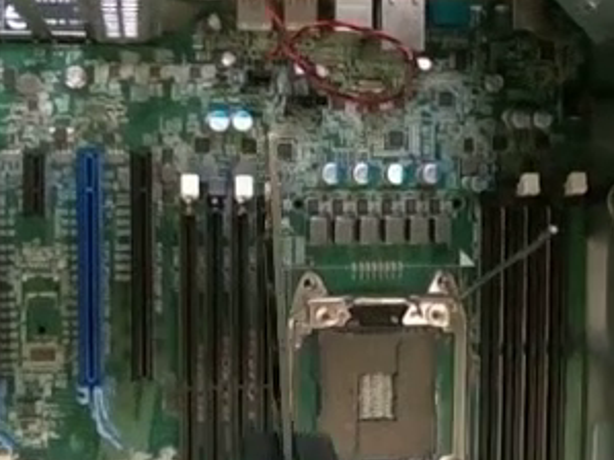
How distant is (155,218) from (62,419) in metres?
0.09

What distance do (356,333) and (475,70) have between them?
120 mm

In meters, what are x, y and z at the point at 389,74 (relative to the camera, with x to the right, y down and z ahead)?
(0.033, -0.064, 0.337)

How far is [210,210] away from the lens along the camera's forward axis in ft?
1.05

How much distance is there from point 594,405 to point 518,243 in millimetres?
77

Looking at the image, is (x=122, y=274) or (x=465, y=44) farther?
(x=465, y=44)

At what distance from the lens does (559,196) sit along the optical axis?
1.129ft

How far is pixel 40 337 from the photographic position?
1.026ft

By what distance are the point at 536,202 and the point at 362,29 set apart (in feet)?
0.39

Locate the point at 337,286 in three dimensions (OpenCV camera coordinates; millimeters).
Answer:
(12, 23, 336)

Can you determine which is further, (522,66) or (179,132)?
(522,66)

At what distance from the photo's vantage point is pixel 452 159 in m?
0.34

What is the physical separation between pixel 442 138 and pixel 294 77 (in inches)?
2.65

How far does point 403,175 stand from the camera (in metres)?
0.34

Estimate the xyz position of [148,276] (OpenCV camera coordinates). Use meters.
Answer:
(-0.062, 0.018, 0.313)

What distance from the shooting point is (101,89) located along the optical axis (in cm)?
31.4

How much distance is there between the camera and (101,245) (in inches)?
12.36

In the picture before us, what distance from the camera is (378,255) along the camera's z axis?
1.113 feet

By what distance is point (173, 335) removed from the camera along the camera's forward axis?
32.4cm

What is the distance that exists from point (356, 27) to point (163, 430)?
0.17 m

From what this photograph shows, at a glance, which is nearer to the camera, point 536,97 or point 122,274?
point 122,274
